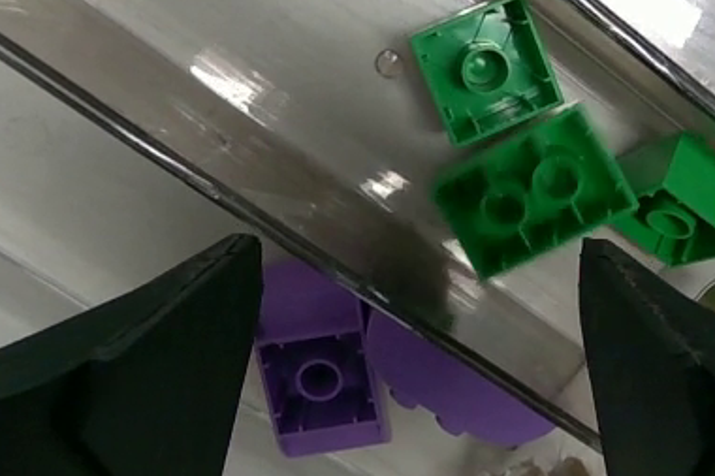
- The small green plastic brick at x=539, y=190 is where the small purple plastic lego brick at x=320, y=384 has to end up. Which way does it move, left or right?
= right
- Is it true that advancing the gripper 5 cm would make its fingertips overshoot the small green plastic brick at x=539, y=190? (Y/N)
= Y.
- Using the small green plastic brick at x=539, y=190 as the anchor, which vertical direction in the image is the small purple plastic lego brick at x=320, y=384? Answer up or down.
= down
